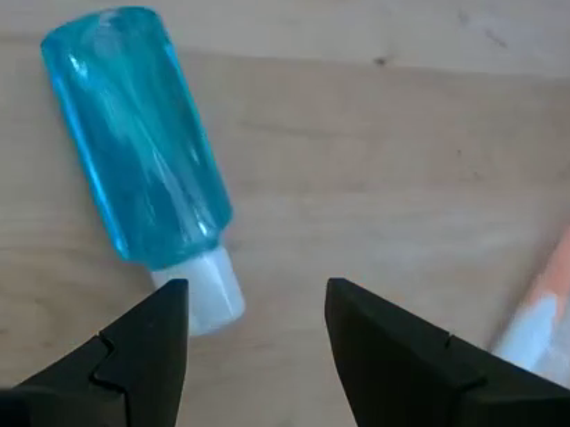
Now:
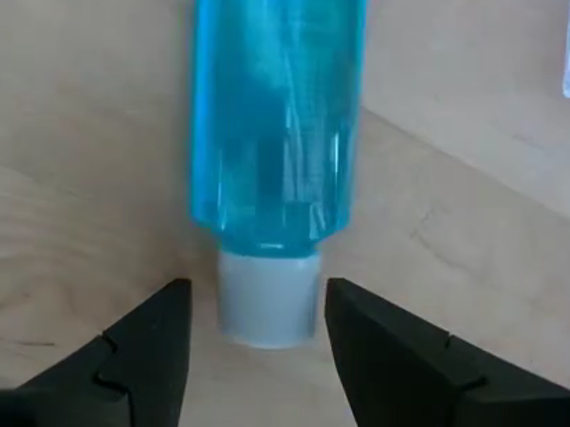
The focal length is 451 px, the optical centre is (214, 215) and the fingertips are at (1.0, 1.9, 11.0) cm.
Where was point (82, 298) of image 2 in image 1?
[14, 286]
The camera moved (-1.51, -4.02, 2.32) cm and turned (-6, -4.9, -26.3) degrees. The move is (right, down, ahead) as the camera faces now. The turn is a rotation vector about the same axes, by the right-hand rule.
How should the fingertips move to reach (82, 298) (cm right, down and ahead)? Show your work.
Same point in image 1: (14, 286)
Lens distortion: small
With the camera's turn undone = (14, 286) rotated by (6, 4.9, 26.3) degrees = (58, 154)
Shift in y = 154 - 298 = -144 px
Pixels from centre = 154 - 215 = -61 px
Depth = (focal length * move down - pixels from centre * move ahead) / shift = (451 * (-4.02) - (-61) * 2.32) / (-144) = (-1813.02 - (-141.52)) / (-144) = -1671.5 / (-144) = 11.6 cm
Right of the camera = (x - centre x) * depth / focal length = (82 - 214) * 11.6 / 451 = -3.4 cm
Down from the camera = (y - centre y) * depth / focal length = (298 - 215) * 11.6 / 451 = 2.1 cm
Offset = (right, down, depth) - fingertips = (-3.4, 2.1, 11.6) - (1.0, 1.9, 11.0) = (-4.4, 0.2, 0.6) cm
Would the fingertips close on that exact spot? maybe
